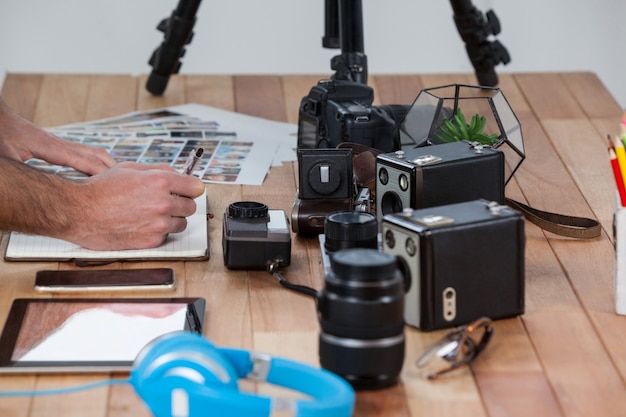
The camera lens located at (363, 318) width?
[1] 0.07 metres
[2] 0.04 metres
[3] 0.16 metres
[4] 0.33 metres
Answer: [1]
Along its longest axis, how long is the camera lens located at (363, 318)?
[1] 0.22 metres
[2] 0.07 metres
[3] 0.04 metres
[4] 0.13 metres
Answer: [4]
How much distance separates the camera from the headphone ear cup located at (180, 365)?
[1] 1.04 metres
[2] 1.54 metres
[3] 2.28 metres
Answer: [2]
